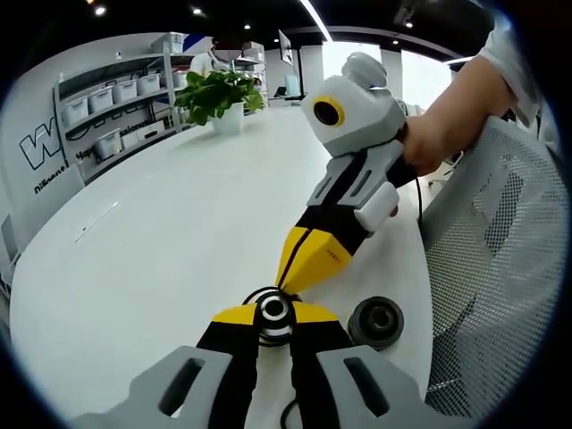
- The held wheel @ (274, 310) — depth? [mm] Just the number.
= 123
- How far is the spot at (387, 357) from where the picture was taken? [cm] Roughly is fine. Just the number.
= 9
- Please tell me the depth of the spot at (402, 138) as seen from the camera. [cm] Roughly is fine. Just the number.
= 13
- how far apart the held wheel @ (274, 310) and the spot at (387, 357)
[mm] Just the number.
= 95
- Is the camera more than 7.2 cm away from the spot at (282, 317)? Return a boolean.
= True
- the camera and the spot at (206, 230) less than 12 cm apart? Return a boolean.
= False
